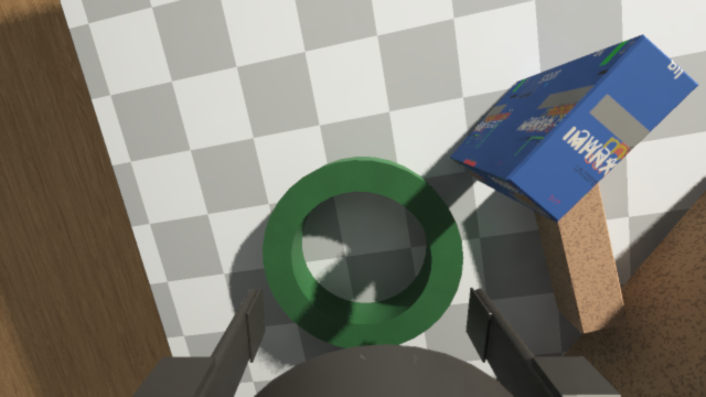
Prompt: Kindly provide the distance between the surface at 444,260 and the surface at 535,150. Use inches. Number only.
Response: 3.5

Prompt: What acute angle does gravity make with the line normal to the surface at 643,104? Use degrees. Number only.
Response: 0

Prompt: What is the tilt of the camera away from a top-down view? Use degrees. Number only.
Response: 13

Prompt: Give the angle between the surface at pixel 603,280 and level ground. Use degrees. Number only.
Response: 0

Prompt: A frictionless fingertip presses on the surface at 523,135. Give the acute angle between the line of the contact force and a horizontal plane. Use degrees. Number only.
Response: 0

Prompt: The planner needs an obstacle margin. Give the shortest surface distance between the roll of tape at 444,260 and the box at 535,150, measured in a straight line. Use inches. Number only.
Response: 0.7

